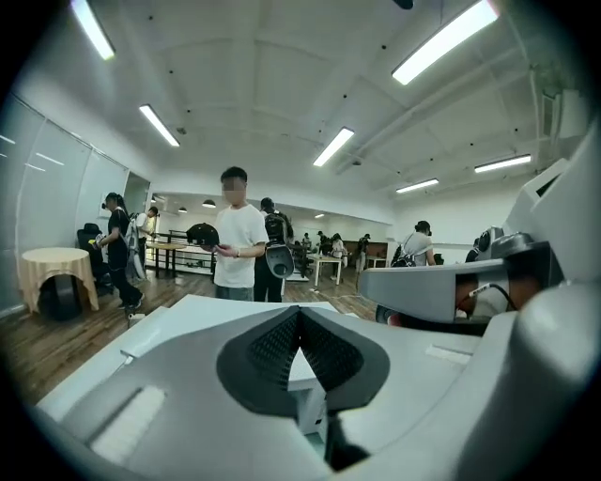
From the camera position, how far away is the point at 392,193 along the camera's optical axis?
4.546 m

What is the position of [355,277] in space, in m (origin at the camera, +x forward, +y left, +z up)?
(4.797, -2.014, -1.478)

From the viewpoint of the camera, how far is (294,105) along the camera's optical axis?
2.051 metres

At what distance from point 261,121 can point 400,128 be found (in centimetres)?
276.1

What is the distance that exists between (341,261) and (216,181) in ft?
13.445

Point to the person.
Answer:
(235,247)

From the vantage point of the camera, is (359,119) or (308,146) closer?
(359,119)

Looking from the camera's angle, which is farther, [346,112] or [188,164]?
[188,164]

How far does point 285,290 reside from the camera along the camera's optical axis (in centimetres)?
307.4

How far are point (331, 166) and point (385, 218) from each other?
2.799 meters

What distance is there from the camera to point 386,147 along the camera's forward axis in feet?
8.400

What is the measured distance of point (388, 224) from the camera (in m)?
4.885

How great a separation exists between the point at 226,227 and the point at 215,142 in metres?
3.677

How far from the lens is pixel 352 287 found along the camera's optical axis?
11.952 feet

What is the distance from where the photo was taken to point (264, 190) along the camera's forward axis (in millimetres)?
3653

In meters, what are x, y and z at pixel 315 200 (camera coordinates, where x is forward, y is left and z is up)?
(4.068, -0.456, 1.063)

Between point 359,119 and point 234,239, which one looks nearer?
point 234,239

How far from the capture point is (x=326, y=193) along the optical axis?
416.2cm
